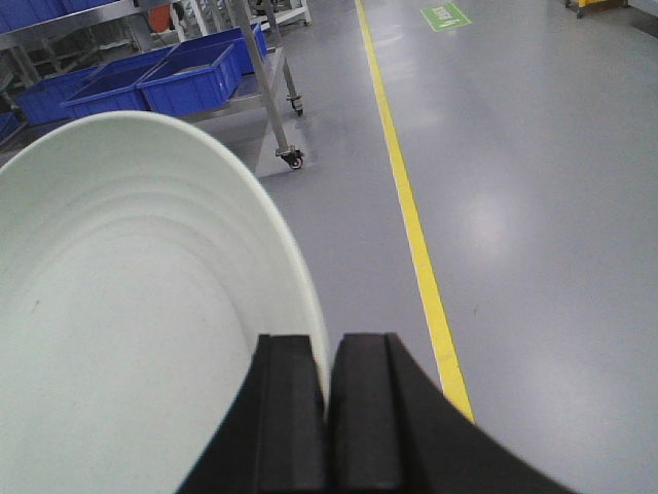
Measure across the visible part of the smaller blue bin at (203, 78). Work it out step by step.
True size ≈ 46.2 cm
Edges: (143, 92), (240, 71)
Size in the image = √((240 − 143)² + (92 − 71)²) = 99 px
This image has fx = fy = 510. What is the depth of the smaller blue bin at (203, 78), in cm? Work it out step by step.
Depth = focal length × true size / size in the image = 510 × 46.2 / 99 = 238.0 cm
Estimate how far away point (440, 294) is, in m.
1.540
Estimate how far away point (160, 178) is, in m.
0.195
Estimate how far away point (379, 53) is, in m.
3.700
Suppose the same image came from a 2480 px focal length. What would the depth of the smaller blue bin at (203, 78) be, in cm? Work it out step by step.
Depth = focal length × true size / size in the image = 2480 × 46.2 / 99 = 1157.3 cm
